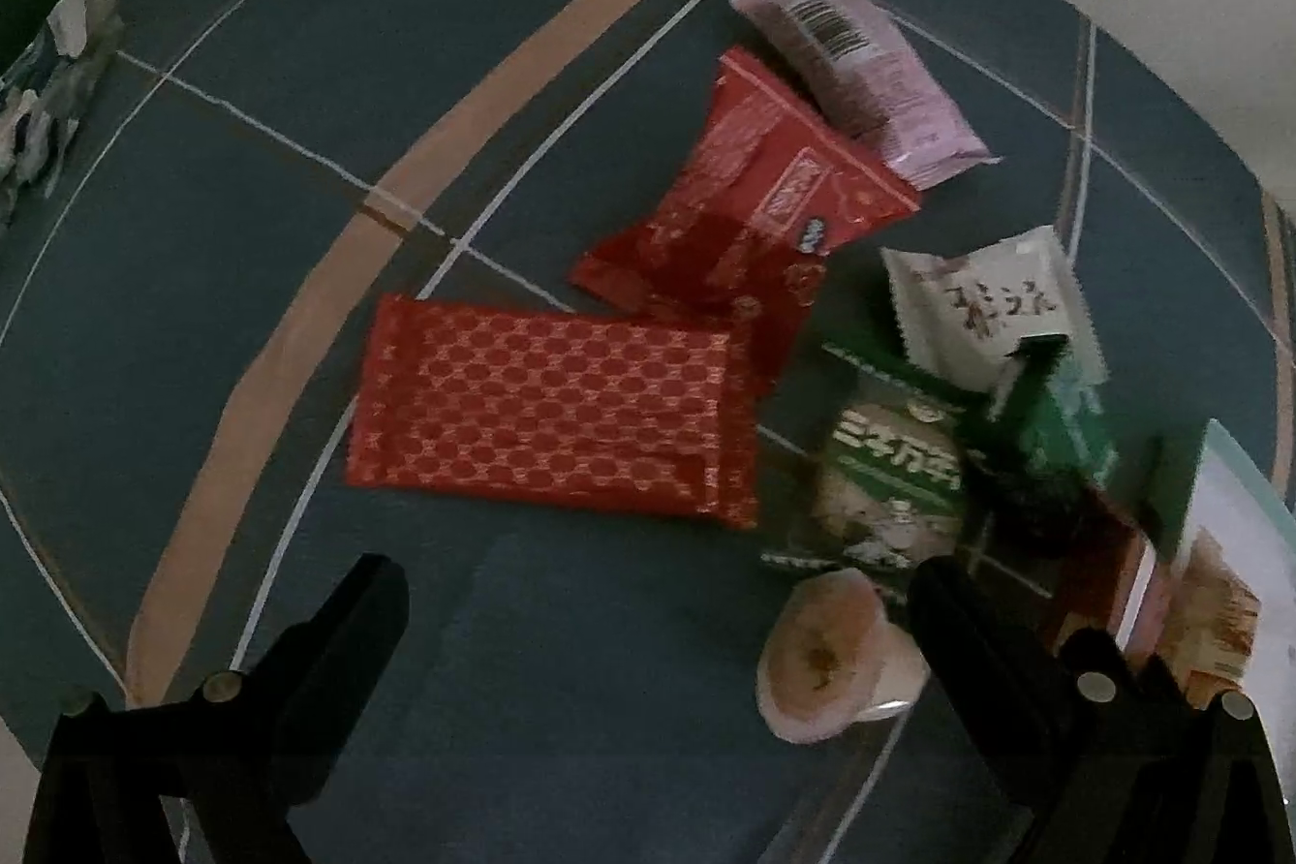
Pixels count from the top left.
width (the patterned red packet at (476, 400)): 53mm.
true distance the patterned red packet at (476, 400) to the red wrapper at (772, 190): 99mm.
